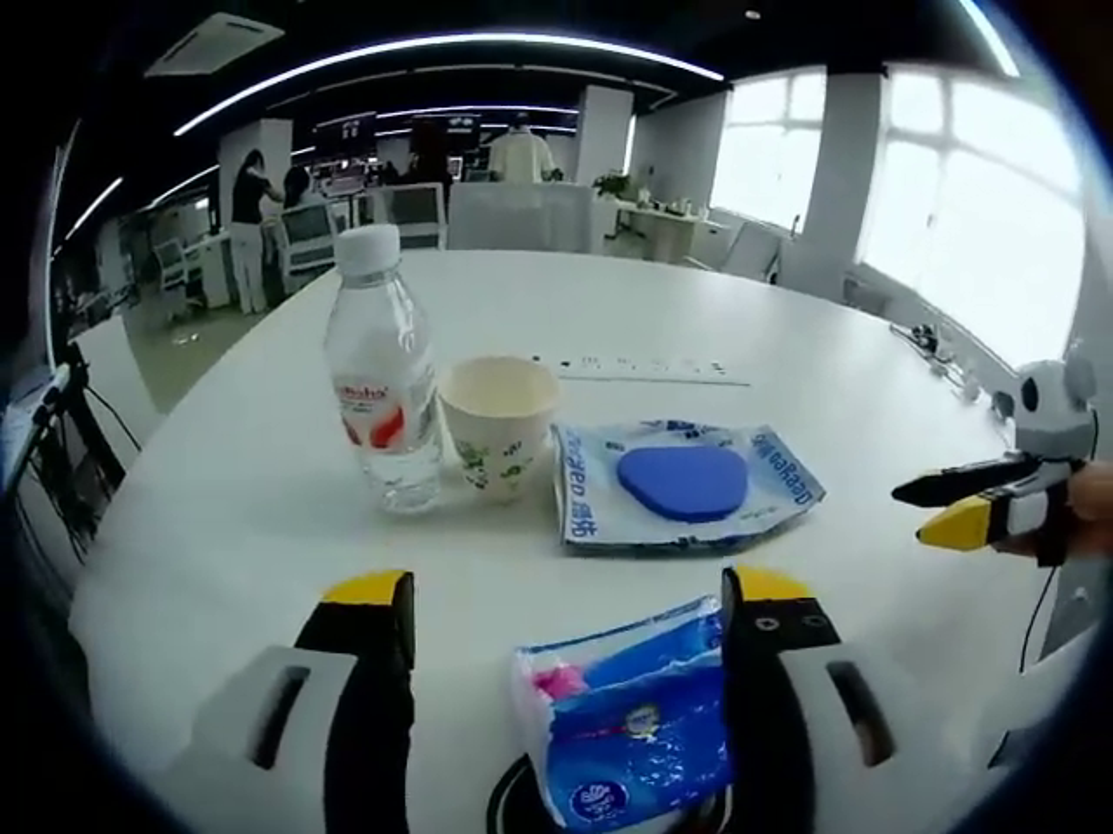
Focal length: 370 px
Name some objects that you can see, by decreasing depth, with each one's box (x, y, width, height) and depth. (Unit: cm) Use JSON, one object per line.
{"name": "green potted plant", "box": [593, 172, 37, 26], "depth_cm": 309.0}
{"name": "office chair", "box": [683, 222, 60, 49], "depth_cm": 289.5}
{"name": "office chair", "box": [365, 182, 82, 66], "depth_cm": 207.2}
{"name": "office chair", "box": [280, 203, 57, 91], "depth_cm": 189.5}
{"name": "office chair", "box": [720, 221, 63, 62], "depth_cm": 154.3}
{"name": "office chair", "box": [449, 182, 149, 72], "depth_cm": 96.7}
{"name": "white ruler", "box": [530, 354, 221, 33], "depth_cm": 42.4}
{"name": "blue oval object", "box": [617, 447, 131, 76], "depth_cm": 25.9}
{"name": "blue white plastic packet", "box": [553, 420, 273, 131], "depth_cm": 23.6}
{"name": "paper cup", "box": [440, 356, 120, 144], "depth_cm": 23.1}
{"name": "clear plastic water bottle", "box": [325, 224, 118, 289], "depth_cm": 15.6}

